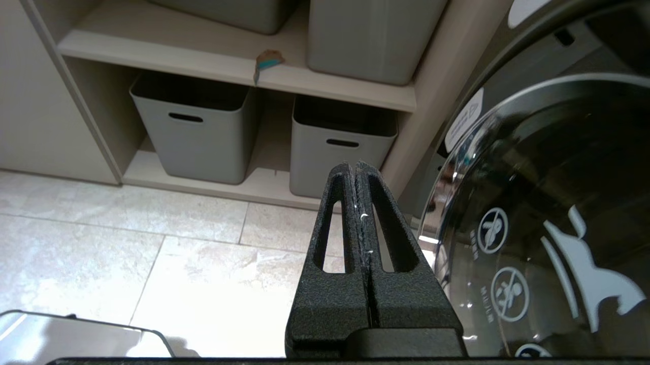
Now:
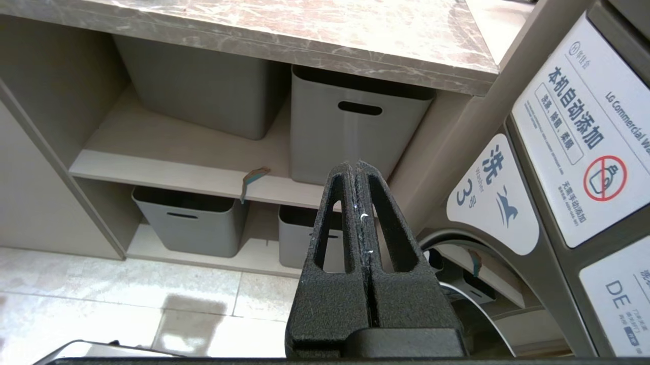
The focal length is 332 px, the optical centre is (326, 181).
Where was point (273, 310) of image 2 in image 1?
[283, 240]
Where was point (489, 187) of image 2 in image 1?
out of view
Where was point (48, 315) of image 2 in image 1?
[36, 236]
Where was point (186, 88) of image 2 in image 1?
out of view
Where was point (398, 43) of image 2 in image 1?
out of view
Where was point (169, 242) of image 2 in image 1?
[170, 161]
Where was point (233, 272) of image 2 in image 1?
[239, 202]
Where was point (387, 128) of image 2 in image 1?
out of view
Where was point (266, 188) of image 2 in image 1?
[281, 75]
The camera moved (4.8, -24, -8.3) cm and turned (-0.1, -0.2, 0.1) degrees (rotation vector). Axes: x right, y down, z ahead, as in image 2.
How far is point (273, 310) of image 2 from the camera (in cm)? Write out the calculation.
In image 1: (283, 240)
Lens distortion: small
Without the rotation = (283, 240) rotated by (0.1, 0.2, -0.1) degrees = (284, 239)
Shift in y = 239 − 310 = -71 px
Pixels from centre = 239 − 181 = 58 px
Depth = (focal length × move down − pixels from centre × move ahead) ÷ shift = (332 × (-24) − 58 × (-8.3)) ÷ (-71) = (-7968 − (-481.4)) ÷ (-71) = -7486.6 ÷ (-71) = 105.4 cm
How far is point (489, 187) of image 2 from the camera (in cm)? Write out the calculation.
In image 1: out of view, so can't triangulate
Depth by eye ≈ 38.2 cm
